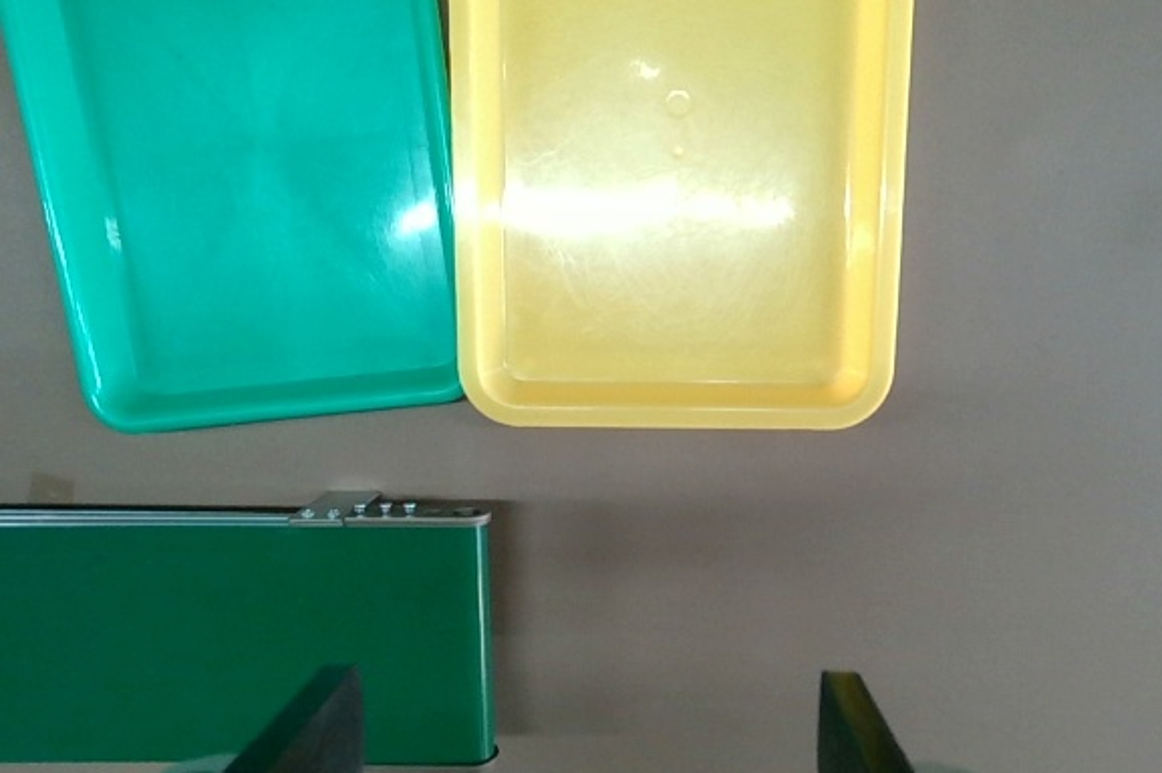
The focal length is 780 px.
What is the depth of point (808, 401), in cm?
48.7
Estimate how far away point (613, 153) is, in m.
0.480
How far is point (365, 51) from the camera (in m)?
0.471
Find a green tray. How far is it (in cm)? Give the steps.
Location: (230, 79)
Opposite edges: (38, 179), (447, 141)
Apparent span = sqrt((447 - 38)^2 + (179 - 141)^2) = 411 px
True span ≈ 24.4 cm
Depth = focal length * true span / apparent span = 780 * 24.4 / 411 = 46.3 cm
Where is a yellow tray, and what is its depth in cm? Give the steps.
Location: (681, 89)
Opposite edges: (456, 174), (901, 174)
Apparent span = 901 - 456 = 445 px
True span ≈ 26.3 cm
Depth = focal length * true span / apparent span = 780 * 26.3 / 445 = 46.1 cm
